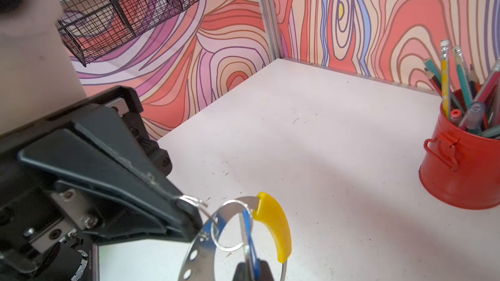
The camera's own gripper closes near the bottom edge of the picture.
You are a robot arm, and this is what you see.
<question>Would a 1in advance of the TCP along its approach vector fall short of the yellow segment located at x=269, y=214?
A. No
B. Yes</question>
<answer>B.</answer>
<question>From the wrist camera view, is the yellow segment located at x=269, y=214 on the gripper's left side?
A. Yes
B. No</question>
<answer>B.</answer>
